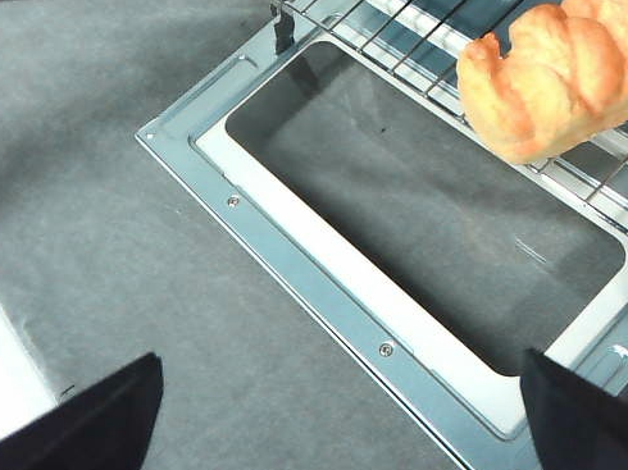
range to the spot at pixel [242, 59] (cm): 39.8
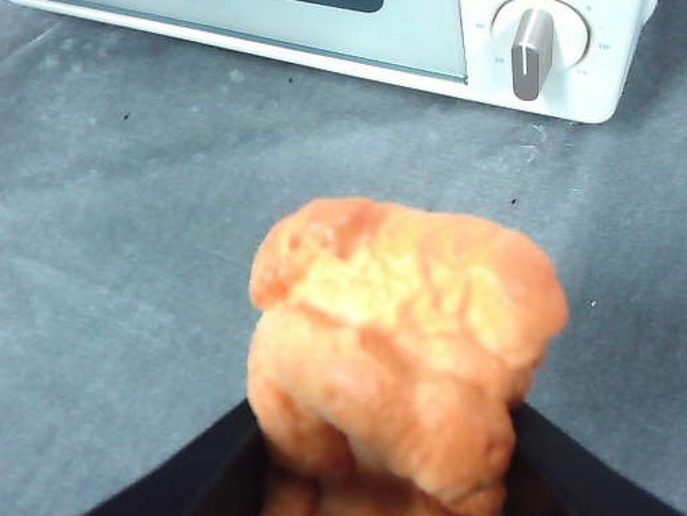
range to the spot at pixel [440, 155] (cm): 30.7
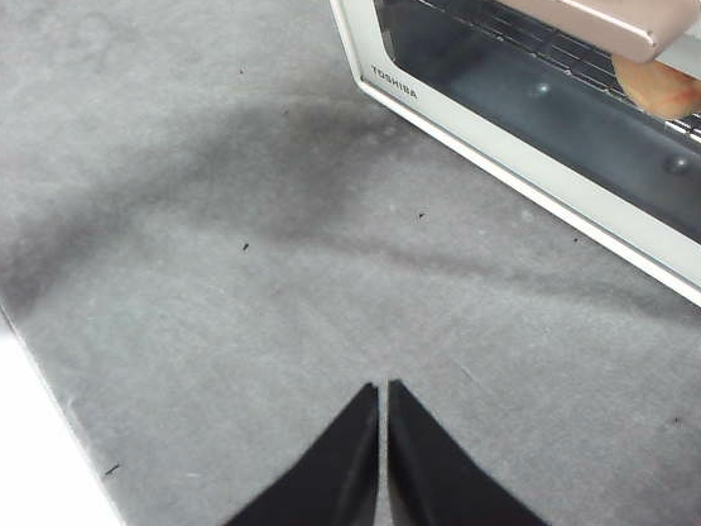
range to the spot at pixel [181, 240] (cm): 42.1
